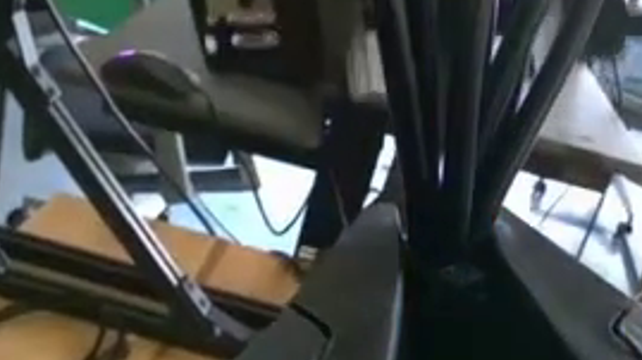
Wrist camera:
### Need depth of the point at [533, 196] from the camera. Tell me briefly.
In this image, the depth of the point at [533, 196] is roughly 3187 mm.

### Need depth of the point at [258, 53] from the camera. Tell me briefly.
In this image, the depth of the point at [258, 53] is roughly 270 mm.

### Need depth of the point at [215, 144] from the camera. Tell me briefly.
In this image, the depth of the point at [215, 144] is roughly 1045 mm.

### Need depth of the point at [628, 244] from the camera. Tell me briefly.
In this image, the depth of the point at [628, 244] is roughly 3042 mm.

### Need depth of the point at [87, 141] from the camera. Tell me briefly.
In this image, the depth of the point at [87, 141] is roughly 661 mm.

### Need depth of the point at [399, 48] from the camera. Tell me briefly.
In this image, the depth of the point at [399, 48] is roughly 96 mm.

